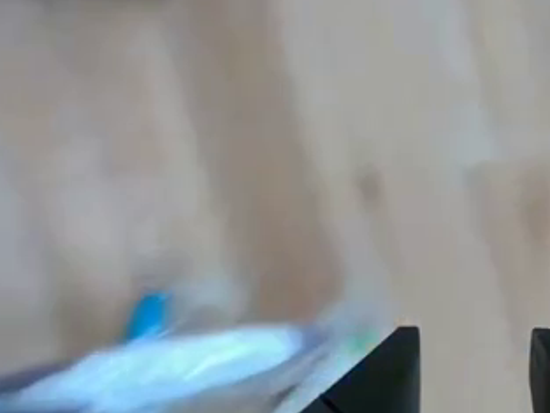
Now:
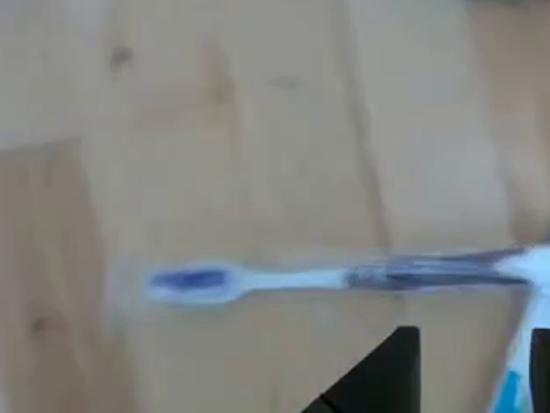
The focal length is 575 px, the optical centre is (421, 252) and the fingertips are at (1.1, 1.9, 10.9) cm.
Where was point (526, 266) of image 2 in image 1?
[82, 385]
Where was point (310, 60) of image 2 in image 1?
out of view
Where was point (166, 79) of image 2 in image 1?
out of view
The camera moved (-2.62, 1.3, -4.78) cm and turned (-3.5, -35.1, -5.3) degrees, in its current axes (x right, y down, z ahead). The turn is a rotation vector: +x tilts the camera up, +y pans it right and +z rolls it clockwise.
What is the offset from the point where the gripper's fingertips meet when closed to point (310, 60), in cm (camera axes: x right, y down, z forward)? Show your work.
Match in image 1: out of view, so can't triangulate
Estimated depth ≈ 20.1 cm
Right of the camera = (x - centre x) × depth / focal length = (310 - 421) × 20.1 / 575 = -3.9 cm
Down from the camera = (y - centre y) × depth / focal length = (60 - 252) × 20.1 / 575 = -6.7 cm
Offset = (right, down, depth) - fingertips = (-3.9, -6.7, 20.1) - (1.1, 1.9, 10.9) = (-5.0, -8.6, 9.2) cm
Between the fingers? no
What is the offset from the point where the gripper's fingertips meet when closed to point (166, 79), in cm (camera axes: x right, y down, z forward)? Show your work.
Match in image 1: out of view, so can't triangulate
Estimated depth ≈ 19.5 cm
Right of the camera = (x - centre x) × depth / focal length = (166 - 421) × 19.5 / 575 = -8.6 cm
Down from the camera = (y - centre y) × depth / focal length = (79 - 252) × 19.5 / 575 = -5.9 cm
Offset = (right, down, depth) - fingertips = (-8.6, -5.9, 19.5) - (1.1, 1.9, 10.9) = (-9.7, -7.8, 8.6) cm
Between the fingers? no
